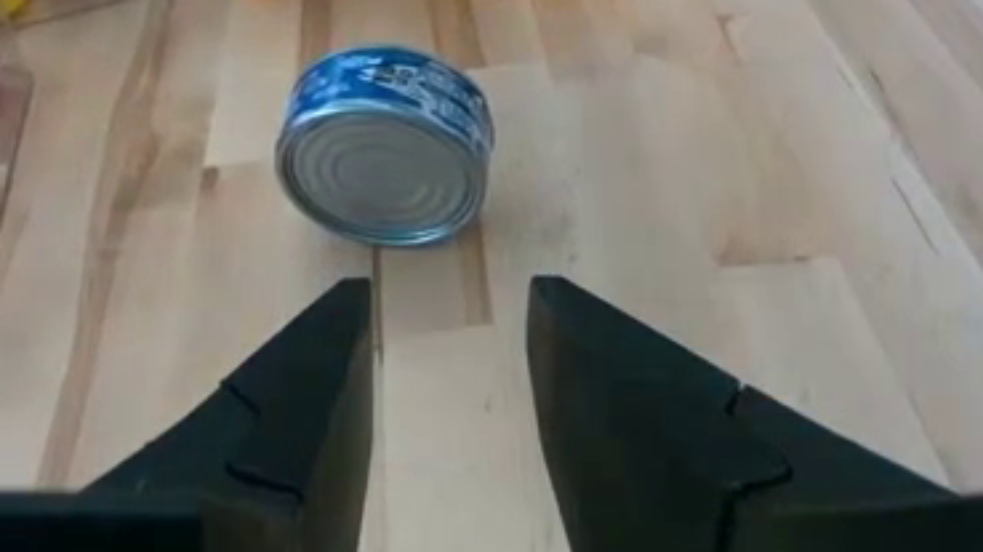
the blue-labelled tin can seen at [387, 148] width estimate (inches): 3
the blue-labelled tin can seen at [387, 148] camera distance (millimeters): 322
